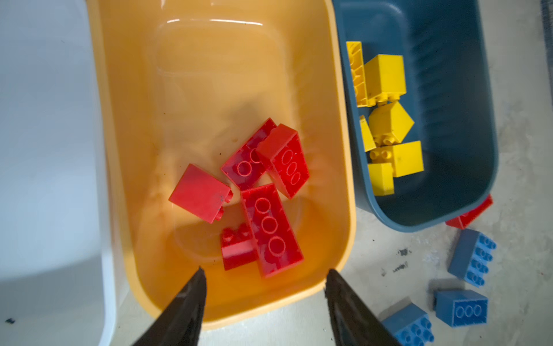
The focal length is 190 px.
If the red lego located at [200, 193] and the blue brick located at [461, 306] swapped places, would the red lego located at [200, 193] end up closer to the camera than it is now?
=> no
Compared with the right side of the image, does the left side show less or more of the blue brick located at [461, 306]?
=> less
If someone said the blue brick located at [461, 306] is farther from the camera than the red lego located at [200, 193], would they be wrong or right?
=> right
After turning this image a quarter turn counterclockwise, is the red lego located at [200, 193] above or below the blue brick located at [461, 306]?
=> below
